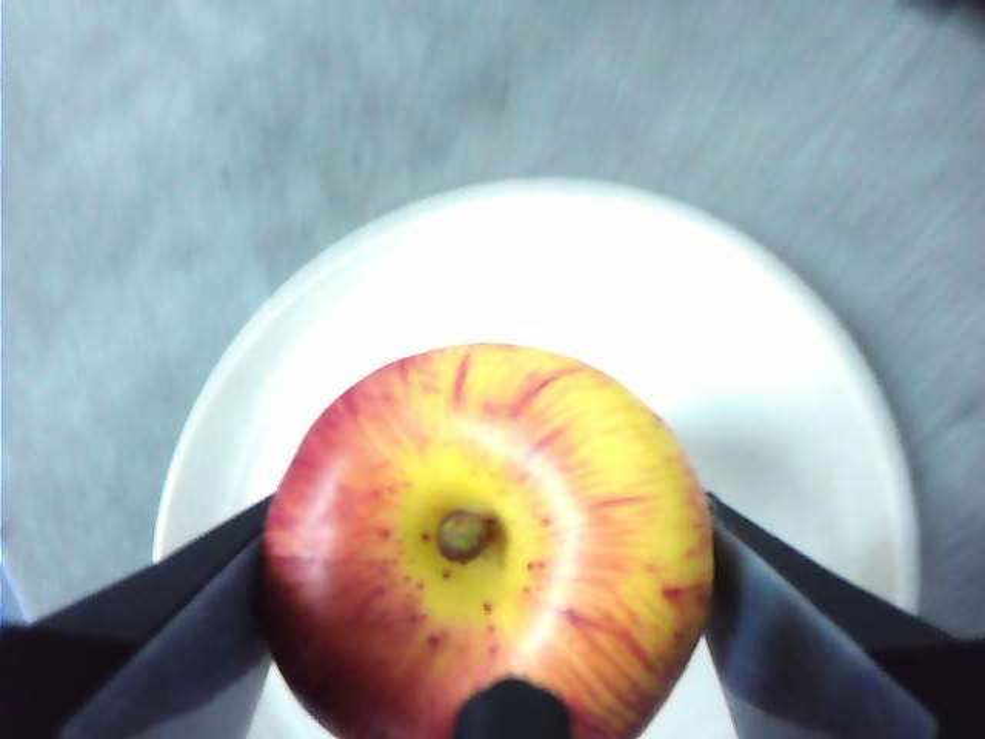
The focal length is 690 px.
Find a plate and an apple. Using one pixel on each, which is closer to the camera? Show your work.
Plate: pixel (617, 277), depth ~ 22.5 cm
Apple: pixel (487, 516), depth ~ 9.3 cm
Compare the depths: 9.3 < 22.5
Closer: apple
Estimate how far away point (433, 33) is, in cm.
29.1
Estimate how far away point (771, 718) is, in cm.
9.1
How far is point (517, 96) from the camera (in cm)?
26.7
